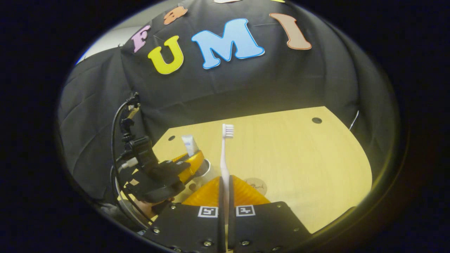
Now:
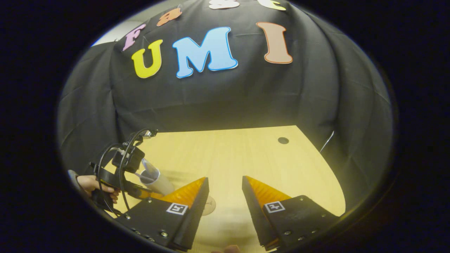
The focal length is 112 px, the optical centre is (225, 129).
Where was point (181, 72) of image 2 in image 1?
[207, 63]
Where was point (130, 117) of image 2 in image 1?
[157, 113]
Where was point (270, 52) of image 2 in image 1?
[291, 40]
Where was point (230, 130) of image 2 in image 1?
[265, 115]
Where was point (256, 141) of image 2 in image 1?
[293, 123]
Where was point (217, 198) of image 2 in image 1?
[267, 180]
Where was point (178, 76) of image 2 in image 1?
[205, 67]
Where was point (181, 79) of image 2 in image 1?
[209, 70]
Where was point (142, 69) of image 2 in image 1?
[163, 65]
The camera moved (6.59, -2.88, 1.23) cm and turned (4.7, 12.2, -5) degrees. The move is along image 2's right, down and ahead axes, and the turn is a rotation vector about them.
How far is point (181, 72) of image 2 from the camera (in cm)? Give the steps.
Same point in image 1: (207, 63)
Lens distortion: too large to triangulate
Estimated depth ≈ 50.5 cm
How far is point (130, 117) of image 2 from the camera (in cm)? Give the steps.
Same point in image 1: (157, 113)
Lens distortion: too large to triangulate
Estimated depth ≈ 67.7 cm
